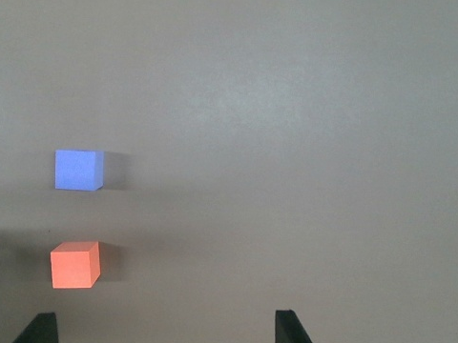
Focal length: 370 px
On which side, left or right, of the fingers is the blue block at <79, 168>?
left
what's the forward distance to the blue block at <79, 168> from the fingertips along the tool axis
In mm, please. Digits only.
398
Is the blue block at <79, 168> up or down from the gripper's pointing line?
up
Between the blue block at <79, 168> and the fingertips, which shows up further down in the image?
the fingertips
